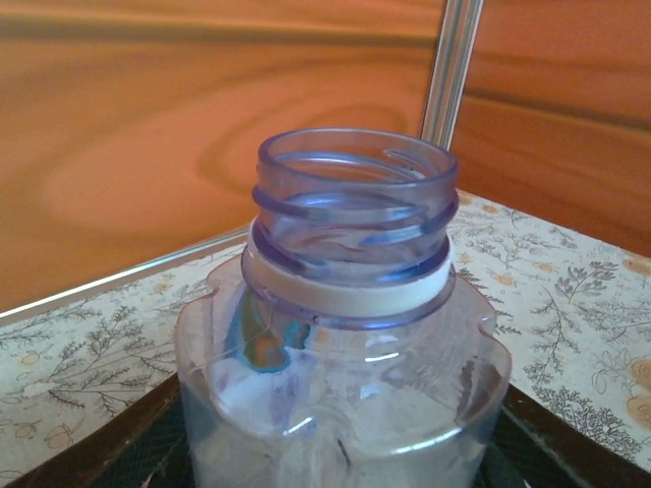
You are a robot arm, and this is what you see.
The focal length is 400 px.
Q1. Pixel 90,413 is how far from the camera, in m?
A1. Somewhere near 0.216 metres.

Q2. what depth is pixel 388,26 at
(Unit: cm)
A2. The depth is 47.2 centimetres.

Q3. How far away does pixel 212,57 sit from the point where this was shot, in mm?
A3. 343 millimetres from the camera.

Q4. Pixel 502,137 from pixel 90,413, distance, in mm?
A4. Approximately 553 millimetres.

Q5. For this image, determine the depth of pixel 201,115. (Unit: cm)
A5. Depth: 35.9 centimetres.

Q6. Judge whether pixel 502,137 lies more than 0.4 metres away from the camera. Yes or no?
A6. Yes

